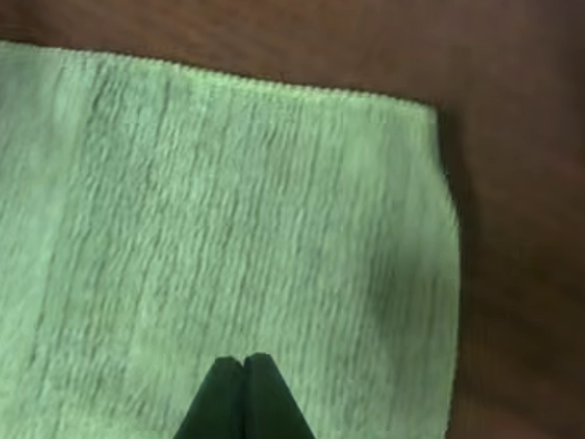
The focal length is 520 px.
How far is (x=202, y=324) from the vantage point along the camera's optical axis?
158 millimetres

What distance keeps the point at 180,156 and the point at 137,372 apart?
6.9 centimetres

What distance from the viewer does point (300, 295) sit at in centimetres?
16.0

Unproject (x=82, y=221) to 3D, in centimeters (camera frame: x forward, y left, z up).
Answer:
(16.1, 6.8, -0.1)

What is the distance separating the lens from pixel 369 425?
15.5cm

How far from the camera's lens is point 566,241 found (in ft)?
0.536

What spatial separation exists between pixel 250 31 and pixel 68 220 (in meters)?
0.087

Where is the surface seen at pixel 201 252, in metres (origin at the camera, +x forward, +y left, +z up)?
(0.161, 0.029, -0.010)

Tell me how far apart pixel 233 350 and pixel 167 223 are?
0.145 feet

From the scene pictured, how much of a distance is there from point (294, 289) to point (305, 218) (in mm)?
22

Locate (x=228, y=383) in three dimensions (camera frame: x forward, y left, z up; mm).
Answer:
(80, 10, -25)

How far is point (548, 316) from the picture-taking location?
16.1cm

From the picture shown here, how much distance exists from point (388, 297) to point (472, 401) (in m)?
0.038

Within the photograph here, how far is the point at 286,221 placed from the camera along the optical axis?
0.163 m

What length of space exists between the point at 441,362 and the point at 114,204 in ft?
0.363

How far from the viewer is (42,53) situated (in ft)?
0.559

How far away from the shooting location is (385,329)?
0.519 feet

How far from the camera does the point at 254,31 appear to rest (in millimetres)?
172
